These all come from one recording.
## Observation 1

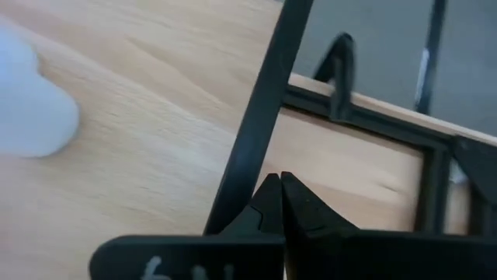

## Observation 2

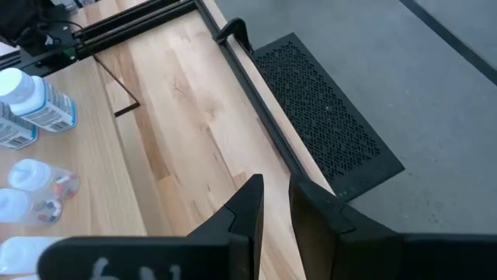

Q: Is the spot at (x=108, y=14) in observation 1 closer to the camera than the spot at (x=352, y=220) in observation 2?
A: no
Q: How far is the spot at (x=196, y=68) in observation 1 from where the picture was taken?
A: around 0.283m
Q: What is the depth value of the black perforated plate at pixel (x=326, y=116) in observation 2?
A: around 0.760m
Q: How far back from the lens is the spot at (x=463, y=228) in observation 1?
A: around 0.251m
